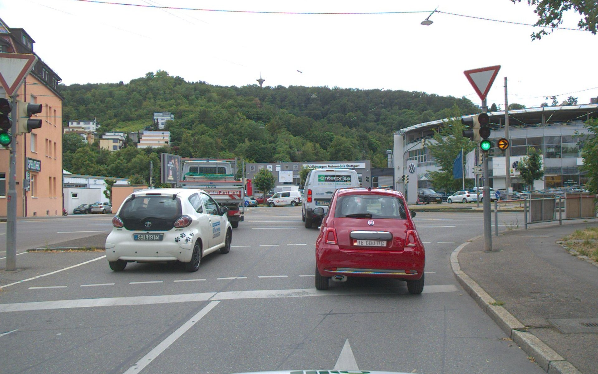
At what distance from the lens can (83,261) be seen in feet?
34.9

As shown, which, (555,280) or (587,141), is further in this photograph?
(587,141)

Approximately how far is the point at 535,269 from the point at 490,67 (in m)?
4.80

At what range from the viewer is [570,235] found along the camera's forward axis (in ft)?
44.7

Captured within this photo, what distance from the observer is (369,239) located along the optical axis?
6.95 m

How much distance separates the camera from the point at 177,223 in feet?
28.1

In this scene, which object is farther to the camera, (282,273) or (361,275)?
(282,273)

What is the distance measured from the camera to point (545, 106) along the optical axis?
7570 centimetres

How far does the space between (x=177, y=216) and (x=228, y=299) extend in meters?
2.10

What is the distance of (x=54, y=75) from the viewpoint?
50665 mm

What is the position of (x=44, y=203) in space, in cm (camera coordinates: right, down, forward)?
(-2386, 173, 4626)

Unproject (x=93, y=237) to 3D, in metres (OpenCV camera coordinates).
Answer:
(-5.87, 1.42, 14.03)

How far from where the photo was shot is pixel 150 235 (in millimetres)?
8493

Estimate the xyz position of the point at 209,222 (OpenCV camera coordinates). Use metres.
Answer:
(-1.82, 0.71, 9.69)

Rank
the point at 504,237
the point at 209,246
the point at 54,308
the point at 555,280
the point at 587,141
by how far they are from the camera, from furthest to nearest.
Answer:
the point at 504,237
the point at 587,141
the point at 209,246
the point at 555,280
the point at 54,308

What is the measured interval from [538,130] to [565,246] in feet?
238

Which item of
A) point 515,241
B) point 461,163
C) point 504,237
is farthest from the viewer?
point 461,163

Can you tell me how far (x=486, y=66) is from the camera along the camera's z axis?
37.0 feet

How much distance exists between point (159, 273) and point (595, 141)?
30.4ft

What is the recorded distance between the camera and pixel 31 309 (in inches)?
248

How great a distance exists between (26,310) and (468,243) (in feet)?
35.0

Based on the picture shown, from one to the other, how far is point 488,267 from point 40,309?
24.1 ft

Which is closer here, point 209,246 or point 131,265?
point 131,265
